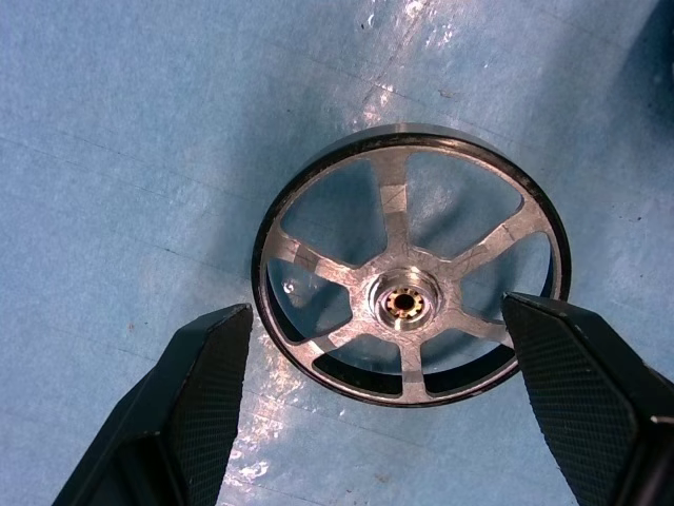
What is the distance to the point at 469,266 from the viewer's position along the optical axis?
109 millimetres

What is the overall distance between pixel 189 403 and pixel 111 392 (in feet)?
0.314

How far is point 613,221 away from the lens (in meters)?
0.127

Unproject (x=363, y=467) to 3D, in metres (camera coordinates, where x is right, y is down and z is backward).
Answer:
(0.010, 0.081, -0.157)

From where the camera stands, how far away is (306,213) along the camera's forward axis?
12.6 cm

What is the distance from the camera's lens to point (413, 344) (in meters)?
0.118

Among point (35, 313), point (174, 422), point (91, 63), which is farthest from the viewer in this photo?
point (35, 313)

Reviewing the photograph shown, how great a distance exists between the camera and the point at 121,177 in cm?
12.2

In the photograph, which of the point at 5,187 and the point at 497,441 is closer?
the point at 5,187

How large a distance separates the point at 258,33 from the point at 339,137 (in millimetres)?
35

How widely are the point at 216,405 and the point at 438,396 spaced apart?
0.070m

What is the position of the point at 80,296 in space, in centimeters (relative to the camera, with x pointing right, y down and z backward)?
(-8.3, 1.3, -13.2)

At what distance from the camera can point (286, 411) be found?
0.485 ft

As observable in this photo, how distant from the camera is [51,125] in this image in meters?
0.118

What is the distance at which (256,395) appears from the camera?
0.475ft

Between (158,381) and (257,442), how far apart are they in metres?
0.096

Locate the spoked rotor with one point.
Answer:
[409, 298]

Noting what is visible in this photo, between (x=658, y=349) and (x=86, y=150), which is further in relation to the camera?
(x=658, y=349)
